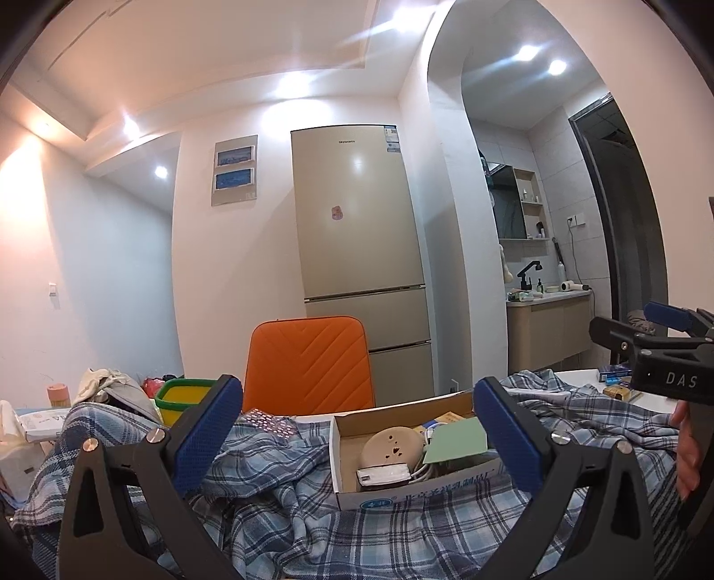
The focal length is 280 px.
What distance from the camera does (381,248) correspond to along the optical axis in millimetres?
1158

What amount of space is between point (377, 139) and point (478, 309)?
973 millimetres

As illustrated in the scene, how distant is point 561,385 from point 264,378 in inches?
28.56

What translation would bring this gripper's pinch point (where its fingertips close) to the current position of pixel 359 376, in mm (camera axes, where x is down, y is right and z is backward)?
(160, 10, -528)

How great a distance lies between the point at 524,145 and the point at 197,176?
269.1 centimetres

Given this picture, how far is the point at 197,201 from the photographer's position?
155.2 centimetres

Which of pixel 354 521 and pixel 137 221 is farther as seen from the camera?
pixel 137 221

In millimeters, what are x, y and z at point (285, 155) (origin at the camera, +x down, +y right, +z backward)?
(-957, -471, -1617)

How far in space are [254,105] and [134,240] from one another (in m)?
2.136

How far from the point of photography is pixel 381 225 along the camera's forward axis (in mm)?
1160

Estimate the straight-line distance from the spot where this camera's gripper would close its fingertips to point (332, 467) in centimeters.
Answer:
19.4

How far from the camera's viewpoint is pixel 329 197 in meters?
1.136

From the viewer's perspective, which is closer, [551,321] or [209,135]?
[551,321]

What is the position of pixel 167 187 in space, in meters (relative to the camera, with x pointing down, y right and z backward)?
(-1.256, -2.146, -2.391)

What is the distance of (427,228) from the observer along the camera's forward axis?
167.4cm

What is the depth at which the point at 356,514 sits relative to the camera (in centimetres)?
20.5

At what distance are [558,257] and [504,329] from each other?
1155mm

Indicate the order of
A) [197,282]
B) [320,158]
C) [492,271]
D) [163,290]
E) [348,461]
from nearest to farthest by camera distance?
[348,461] → [320,158] → [492,271] → [197,282] → [163,290]

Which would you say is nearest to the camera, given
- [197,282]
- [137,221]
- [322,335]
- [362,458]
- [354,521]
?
[354,521]

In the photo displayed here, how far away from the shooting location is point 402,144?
5.641ft

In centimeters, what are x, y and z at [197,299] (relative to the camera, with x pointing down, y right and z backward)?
(1.0, -101.1, -155.2)

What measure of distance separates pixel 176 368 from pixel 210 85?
311.9cm

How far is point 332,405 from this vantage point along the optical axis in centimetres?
66.4

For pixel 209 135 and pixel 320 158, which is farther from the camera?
pixel 209 135

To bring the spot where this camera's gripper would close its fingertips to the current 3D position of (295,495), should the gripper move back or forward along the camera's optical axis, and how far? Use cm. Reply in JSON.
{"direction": "forward", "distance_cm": 10.1}

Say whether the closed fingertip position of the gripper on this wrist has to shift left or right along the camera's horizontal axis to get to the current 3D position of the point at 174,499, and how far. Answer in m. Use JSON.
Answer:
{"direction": "left", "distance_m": 0.042}

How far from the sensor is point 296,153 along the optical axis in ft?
3.666
